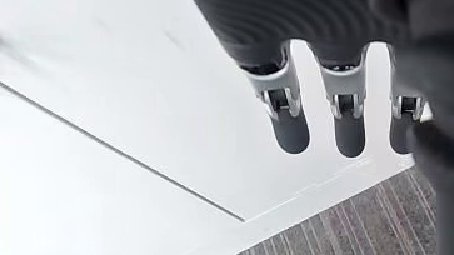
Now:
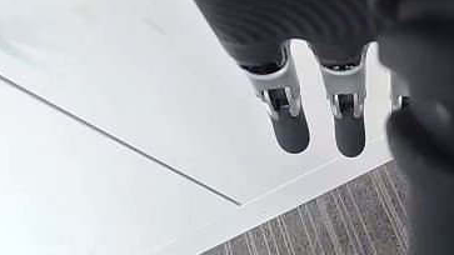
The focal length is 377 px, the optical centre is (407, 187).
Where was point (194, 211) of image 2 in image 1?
[197, 228]
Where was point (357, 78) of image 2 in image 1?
on the gripper
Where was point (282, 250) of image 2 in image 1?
out of view
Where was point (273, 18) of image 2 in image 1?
on the gripper
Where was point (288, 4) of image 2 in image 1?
on the gripper
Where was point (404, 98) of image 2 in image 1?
on the gripper
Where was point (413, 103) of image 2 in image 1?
on the gripper
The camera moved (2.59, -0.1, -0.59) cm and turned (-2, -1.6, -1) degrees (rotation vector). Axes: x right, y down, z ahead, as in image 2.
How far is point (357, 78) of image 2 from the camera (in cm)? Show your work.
Same point in image 1: it moves with the camera, so can't triangulate
Depth ≈ 14.3 cm
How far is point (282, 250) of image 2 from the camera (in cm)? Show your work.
Same point in image 1: out of view, so can't triangulate
Depth ≈ 62.4 cm
